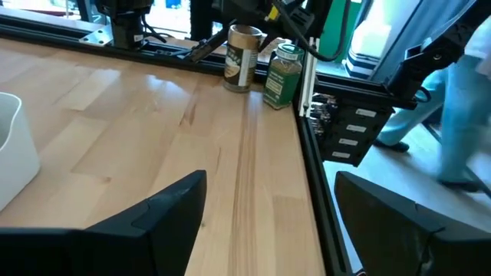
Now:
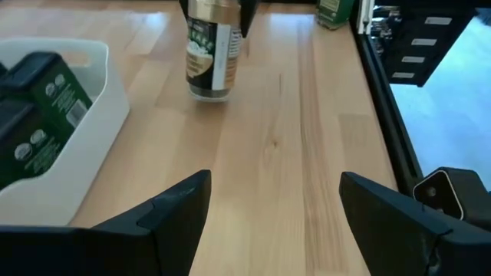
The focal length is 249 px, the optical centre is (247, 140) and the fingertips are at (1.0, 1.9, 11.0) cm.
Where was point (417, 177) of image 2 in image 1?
[346, 272]
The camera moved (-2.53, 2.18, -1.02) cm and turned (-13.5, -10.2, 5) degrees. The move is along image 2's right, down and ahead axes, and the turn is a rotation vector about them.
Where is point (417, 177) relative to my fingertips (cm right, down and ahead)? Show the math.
In image 1: (346, 272)
Lens distortion: small
Corrected for the turn = (346, 272) rotated by (13.5, 10.2, -5) degrees = (399, 202)
Disparity in y = 202 − 177 = 25 px
Pixels from centre = 202 − 140 = 62 px
Depth = (focal length × move down − pixels from centre × move ahead) ÷ disparity = (249 × 2.18 − 62 × (-1.02)) ÷ 25 = (542.82 − (-63.24)) ÷ 25 = 606.06 ÷ 25 = 24.2 cm
Right of the camera ≈ 16.7 cm
Down from the camera ≈ 3.6 cm
From the fingertips = (right, down, depth) − fingertips = (16.7, 3.6, 24.2) − (1.0, 1.9, 11.0) = (15.7, 1.7, 13.2) cm
Is that point where the fingertips would close? no
